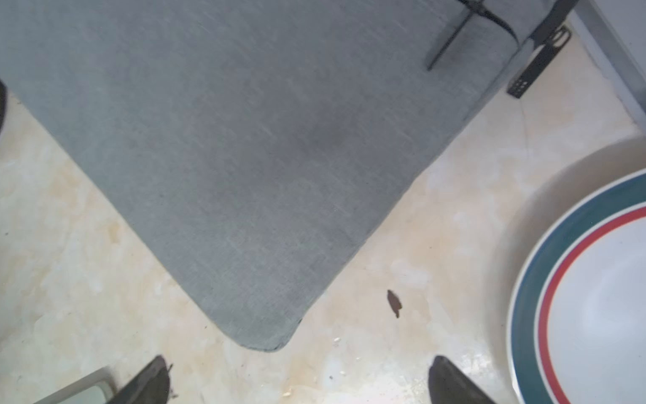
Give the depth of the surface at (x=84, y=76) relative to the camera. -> It's 208 mm away.
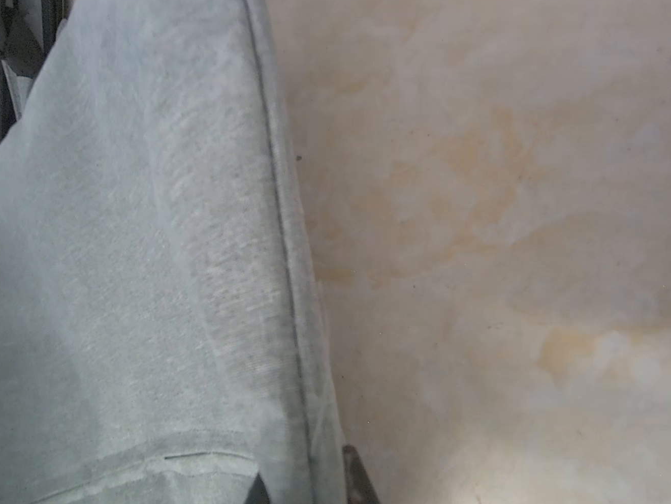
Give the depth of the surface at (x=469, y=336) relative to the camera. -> It's 154 mm away.
